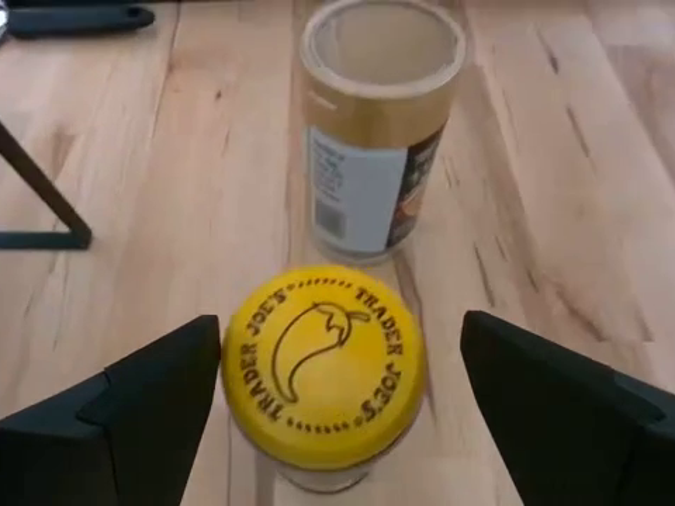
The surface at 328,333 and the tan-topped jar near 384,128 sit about 0.084 metres from each other.
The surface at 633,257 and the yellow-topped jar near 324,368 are 0.220 metres apart.
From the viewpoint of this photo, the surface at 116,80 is 0.322 metres away.
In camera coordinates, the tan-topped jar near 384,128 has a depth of 0.160 metres.
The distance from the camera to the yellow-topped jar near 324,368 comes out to 0.103 metres.
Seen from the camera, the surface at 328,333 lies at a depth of 0.107 metres.
